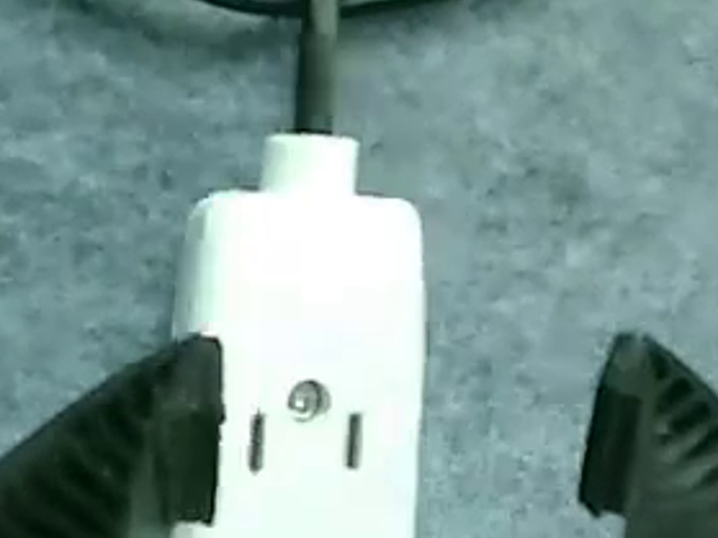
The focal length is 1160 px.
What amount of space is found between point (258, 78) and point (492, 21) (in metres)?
0.036

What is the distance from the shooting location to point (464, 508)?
17.0 cm

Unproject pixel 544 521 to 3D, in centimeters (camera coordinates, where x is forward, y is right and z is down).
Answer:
(17.5, 2.7, 3.6)

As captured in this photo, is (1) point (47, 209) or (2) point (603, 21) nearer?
(1) point (47, 209)

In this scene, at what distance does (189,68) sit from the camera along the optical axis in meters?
0.151

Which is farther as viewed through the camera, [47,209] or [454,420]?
[454,420]

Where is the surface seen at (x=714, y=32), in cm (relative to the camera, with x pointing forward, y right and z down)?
(17.8, 5.5, -3.7)

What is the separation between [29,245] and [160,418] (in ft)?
0.155

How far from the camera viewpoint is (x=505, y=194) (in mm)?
168

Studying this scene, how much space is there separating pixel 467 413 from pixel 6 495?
0.084 m

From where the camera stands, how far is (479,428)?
17.0cm

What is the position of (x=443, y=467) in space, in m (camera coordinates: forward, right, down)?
(0.168, 0.012, 0.028)

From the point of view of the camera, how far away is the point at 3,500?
0.097 m

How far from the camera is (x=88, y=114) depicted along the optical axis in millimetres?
147

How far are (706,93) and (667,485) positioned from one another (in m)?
0.093

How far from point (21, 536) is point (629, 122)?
11.3 centimetres

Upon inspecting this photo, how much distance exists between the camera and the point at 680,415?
0.359 feet

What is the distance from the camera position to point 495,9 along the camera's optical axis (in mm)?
165

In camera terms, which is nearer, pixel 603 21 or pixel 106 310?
pixel 106 310

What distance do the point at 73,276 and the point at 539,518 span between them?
0.076 meters

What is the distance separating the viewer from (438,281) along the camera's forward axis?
0.166 meters
